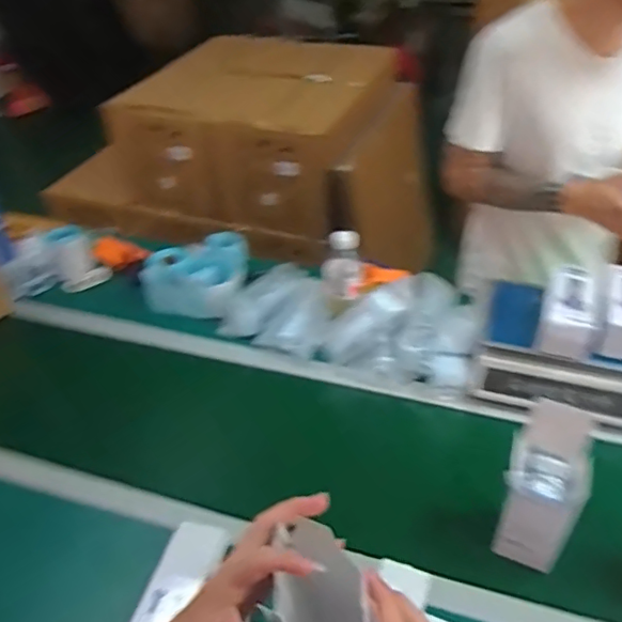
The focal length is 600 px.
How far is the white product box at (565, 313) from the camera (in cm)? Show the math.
Edge pixels: (577, 267), (560, 356)
Actual size ≈ 15.1 cm
Apparent size = √((577 − 560)² + (356 − 267)²) = 91 px
Depth = focal length × actual size ÷ apparent size = 600 × 15.1 ÷ 91 = 99.6 cm
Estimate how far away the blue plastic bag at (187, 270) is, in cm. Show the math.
Edge pixels: (139, 273), (247, 273)
Actual size ≈ 23.7 cm
Apparent size = 247 − 139 = 108 px
Depth = focal length × actual size ÷ apparent size = 600 × 23.7 ÷ 108 = 131.7 cm
